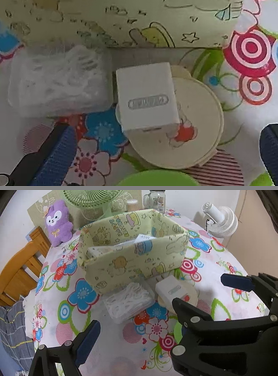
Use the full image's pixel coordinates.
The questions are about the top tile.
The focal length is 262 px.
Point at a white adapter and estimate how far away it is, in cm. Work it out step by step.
Location: (146, 100)
Edges: (142, 65), (151, 131)
Size in pixels = √((151 - 142)² + (131 - 65)²) = 67 px
Real size ≈ 4.7 cm
Distance from the camera = focal length × real size / size in pixels = 262 × 4.7 / 67 = 18.4 cm
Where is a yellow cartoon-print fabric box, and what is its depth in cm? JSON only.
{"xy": [118, 7], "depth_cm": 17.3}
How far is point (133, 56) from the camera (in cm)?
22.7
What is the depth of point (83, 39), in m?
0.213
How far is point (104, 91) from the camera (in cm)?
20.0
